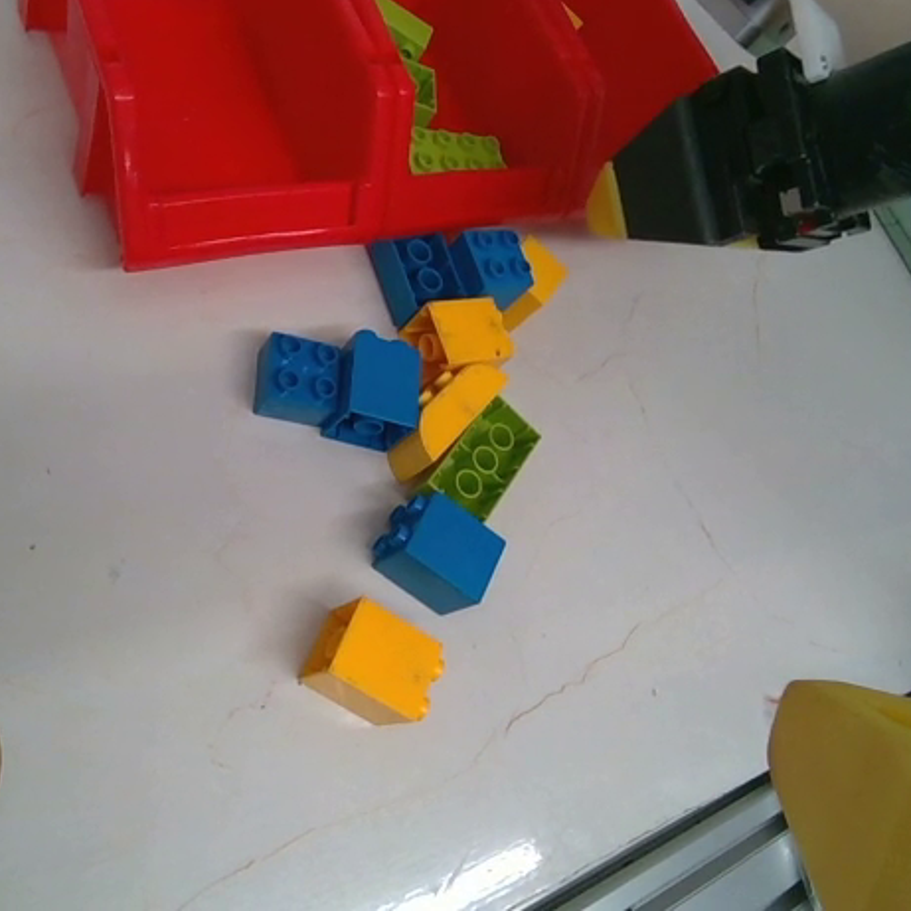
Looking at the blue lego at pixel (493,267) and the blue brick at pixel (435,554), the one lying farther from the gripper's fingertips is the blue lego.
The blue lego at pixel (493,267) is the target; the vertical direction the yellow brick at pixel (374,662) needs to travel in the image is up.
